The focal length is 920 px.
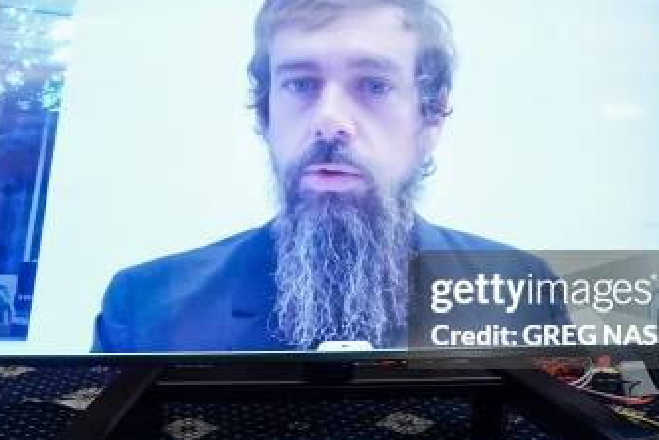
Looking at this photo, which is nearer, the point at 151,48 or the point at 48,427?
the point at 151,48

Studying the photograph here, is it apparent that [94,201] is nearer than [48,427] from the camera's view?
Yes

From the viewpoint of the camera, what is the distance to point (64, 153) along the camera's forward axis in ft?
3.85

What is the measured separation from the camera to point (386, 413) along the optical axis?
5.18ft

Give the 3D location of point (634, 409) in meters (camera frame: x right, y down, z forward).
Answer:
(0.52, 0.32, 1.62)

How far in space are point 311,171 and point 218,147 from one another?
0.13 metres

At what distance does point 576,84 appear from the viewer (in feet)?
3.94

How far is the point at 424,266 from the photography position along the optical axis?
3.76 ft

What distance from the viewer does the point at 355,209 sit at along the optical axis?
1120 millimetres

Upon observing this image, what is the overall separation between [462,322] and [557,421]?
0.19 meters

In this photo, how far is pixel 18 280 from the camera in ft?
3.77

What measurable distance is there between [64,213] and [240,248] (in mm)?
231

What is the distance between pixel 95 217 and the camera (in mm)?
1169

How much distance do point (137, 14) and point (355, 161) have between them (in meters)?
0.35

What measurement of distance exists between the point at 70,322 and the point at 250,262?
0.77ft

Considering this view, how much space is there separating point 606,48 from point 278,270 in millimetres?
519

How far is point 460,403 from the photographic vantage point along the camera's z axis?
5.34 feet

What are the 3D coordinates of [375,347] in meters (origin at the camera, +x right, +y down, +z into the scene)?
(0.06, 0.16, 1.14)

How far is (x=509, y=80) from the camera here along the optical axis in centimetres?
120

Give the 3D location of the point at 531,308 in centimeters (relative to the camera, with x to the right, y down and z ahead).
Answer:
(25, 11, 114)
